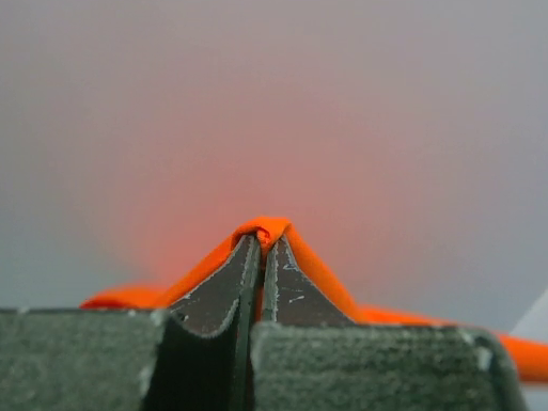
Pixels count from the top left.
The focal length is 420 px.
How far is the spot at pixel (373, 269) from where the picture was taken?

72.2 cm

Compare the depth of the spot at pixel (46, 46) and the spot at pixel (152, 274); which is closer to the camera?

the spot at pixel (46, 46)

Distance of the spot at pixel (341, 280) from the lens?

71.9 cm

Who's closer to the camera, the spot at pixel (0, 62) or the spot at pixel (370, 143)?

the spot at pixel (0, 62)

Camera distance of the spot at pixel (241, 223)?

60.9 cm

